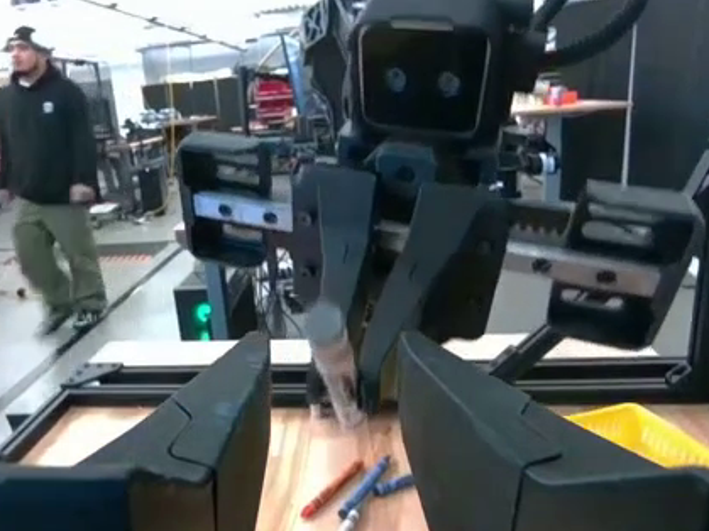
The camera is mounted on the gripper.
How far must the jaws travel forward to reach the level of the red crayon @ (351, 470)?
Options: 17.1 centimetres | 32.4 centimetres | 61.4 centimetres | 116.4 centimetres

32.4 centimetres

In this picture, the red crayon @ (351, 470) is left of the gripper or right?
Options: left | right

right

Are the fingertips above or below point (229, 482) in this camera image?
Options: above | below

above

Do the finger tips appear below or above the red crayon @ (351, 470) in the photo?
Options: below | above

above

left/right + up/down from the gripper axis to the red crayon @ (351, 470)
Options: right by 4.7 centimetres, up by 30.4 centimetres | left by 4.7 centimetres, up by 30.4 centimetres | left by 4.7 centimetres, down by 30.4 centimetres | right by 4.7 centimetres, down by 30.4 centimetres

right by 4.7 centimetres, down by 30.4 centimetres

